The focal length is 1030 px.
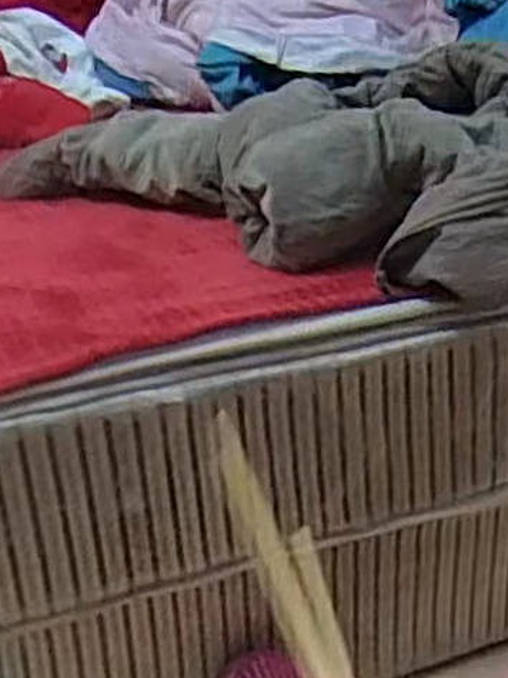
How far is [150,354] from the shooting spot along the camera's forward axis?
811mm

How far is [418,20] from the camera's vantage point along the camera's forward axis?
4.538ft

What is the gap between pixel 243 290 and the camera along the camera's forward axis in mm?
906

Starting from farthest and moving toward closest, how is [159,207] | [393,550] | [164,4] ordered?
1. [164,4]
2. [159,207]
3. [393,550]

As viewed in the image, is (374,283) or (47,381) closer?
(47,381)

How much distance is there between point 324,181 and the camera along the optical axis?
905 mm

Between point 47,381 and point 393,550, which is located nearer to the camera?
point 47,381

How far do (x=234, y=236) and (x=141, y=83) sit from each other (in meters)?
0.615

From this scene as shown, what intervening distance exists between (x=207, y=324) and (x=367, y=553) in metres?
0.281

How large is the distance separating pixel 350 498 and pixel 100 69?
2.987ft

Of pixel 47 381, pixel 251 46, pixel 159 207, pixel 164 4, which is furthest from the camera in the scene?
pixel 164 4

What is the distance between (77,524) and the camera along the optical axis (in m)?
0.835

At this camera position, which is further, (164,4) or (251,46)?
(164,4)

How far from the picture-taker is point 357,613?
997 mm

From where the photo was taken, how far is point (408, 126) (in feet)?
3.011

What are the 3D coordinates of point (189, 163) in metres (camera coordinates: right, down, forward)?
(-0.067, -0.180, 1.058)

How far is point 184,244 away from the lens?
39.51 inches

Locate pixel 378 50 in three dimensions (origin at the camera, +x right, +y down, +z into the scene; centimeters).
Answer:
(16.6, -38.3, 135.9)

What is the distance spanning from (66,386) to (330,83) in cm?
68.5

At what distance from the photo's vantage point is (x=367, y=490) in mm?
929

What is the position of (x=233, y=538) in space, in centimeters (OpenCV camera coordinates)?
(-1.8, 17.0, 88.8)

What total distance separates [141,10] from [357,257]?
0.836 metres

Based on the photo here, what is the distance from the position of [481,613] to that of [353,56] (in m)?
0.718
